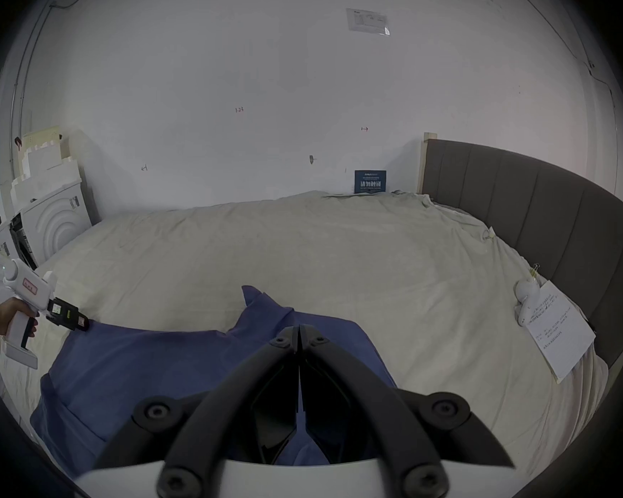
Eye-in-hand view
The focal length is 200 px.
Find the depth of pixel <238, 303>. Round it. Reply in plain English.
Somewhere near 14 in.
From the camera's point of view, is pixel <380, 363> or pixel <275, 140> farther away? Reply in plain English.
The farther one is pixel <275, 140>.
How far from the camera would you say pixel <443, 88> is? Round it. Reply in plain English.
It's about 29 in away.
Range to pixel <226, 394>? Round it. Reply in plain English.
Roughly 2 in from the viewpoint.
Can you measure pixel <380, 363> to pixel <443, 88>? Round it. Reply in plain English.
Around 53 in, point to point.
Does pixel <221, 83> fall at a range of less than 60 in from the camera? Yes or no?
yes
